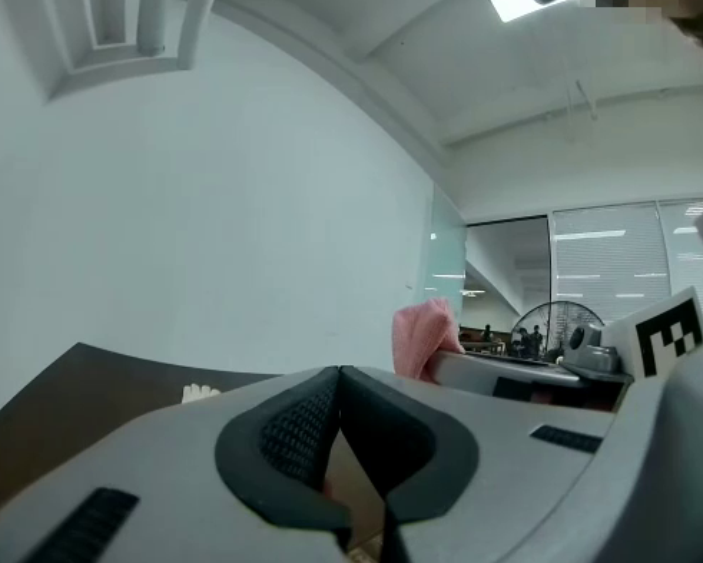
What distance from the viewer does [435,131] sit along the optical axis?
8.048 ft

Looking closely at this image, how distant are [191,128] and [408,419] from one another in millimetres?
1196

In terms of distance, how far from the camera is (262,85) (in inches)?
34.29

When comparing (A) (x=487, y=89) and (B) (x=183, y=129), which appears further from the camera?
(A) (x=487, y=89)

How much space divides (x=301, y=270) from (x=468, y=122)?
2.883 m

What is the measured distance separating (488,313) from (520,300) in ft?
3.686

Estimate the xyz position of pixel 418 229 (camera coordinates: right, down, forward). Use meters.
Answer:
(0.605, -0.456, 1.861)

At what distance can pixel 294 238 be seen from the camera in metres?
1.069

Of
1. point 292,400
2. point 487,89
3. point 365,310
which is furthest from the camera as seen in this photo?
point 487,89

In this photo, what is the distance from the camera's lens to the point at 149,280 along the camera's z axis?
2.118ft

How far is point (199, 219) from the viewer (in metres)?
0.763

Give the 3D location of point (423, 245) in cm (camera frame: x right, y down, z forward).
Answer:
(65.3, -32.0, 190.5)

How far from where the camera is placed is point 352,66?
1.469 meters

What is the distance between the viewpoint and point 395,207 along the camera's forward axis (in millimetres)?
1642

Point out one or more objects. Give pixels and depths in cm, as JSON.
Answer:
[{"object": "pink cloth", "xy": [423, 338], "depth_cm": 14.8}]

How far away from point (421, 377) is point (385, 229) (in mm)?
1492

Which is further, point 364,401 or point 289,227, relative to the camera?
point 289,227

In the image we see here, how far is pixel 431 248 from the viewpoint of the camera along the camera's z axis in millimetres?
1984
